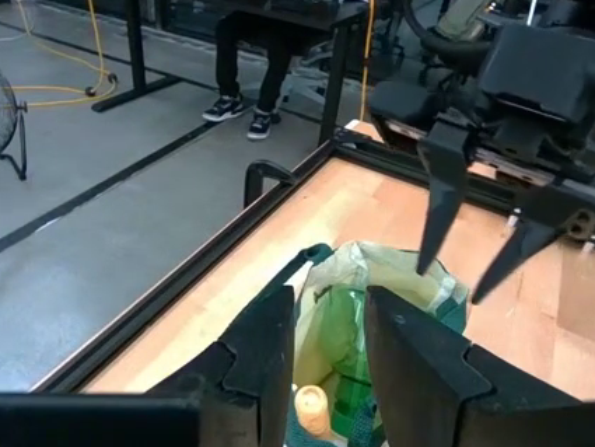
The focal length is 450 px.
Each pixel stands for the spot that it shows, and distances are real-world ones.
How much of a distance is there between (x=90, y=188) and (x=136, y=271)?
2.181ft

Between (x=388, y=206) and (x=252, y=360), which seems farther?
(x=388, y=206)

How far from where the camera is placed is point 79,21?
431.0cm

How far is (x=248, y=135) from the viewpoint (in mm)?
2753

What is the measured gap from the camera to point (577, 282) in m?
0.616

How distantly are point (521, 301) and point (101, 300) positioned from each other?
1422mm

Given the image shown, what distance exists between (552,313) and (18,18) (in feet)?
16.807

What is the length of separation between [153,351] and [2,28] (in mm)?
4651

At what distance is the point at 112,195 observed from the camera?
2.116m

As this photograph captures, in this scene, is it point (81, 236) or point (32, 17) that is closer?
point (81, 236)

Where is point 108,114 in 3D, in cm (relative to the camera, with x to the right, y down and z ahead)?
(-118.8, -68.6, 280.8)

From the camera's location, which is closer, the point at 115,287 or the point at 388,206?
the point at 388,206

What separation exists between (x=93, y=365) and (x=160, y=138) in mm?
2391

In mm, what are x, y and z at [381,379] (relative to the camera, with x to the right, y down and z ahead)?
(17, 31, 90)

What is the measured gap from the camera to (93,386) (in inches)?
16.06

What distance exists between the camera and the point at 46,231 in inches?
73.33

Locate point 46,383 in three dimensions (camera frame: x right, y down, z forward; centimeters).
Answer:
(-22.3, 14.2, 39.4)

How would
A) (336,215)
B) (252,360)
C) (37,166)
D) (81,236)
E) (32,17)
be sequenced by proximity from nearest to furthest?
1. (252,360)
2. (336,215)
3. (81,236)
4. (37,166)
5. (32,17)

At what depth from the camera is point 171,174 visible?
2320 millimetres

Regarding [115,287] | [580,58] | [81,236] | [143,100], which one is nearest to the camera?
[580,58]

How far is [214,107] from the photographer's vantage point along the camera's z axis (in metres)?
2.883

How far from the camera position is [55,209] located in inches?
78.41

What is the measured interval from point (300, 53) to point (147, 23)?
103.74 inches
